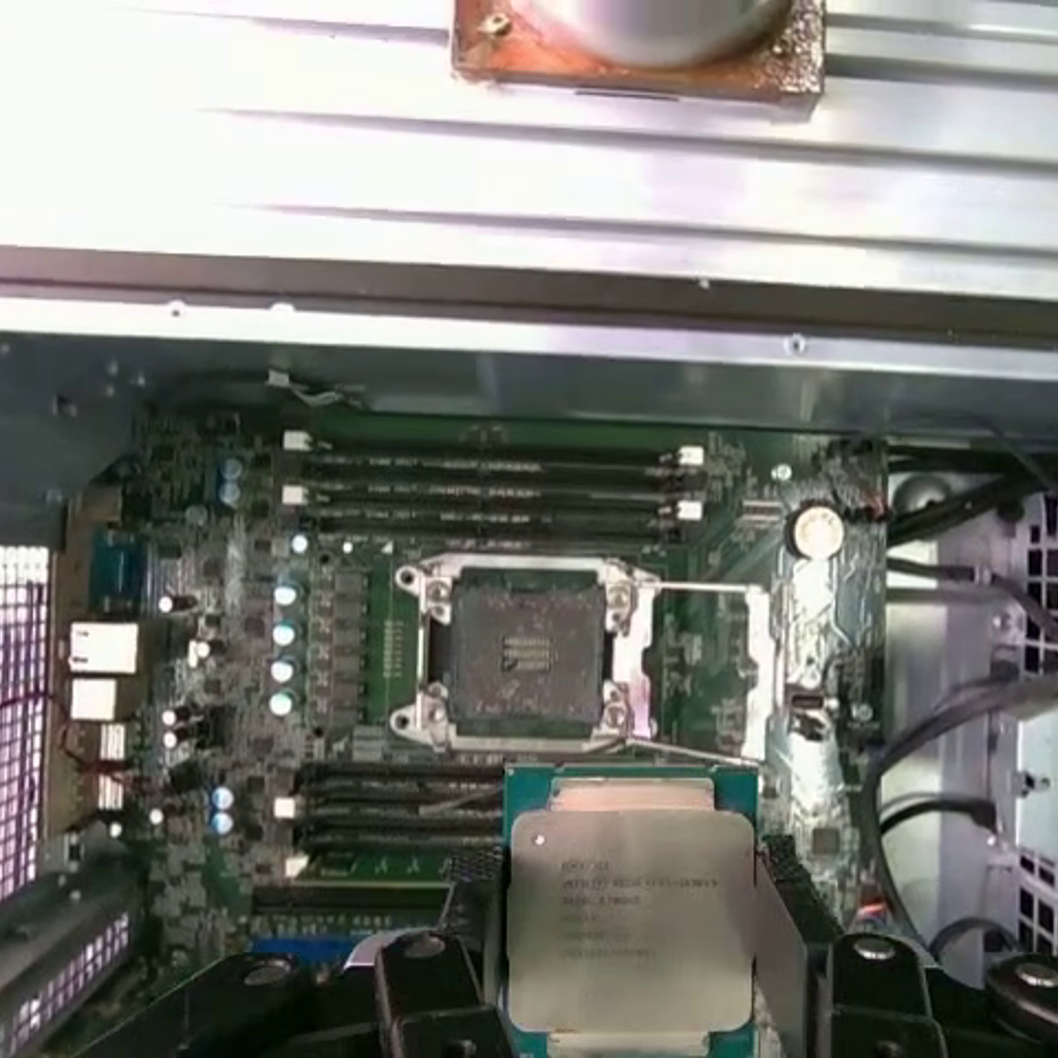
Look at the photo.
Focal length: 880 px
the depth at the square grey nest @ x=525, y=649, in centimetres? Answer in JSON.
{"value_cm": 34.0}
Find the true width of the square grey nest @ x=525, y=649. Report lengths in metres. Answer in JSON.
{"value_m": 0.060}
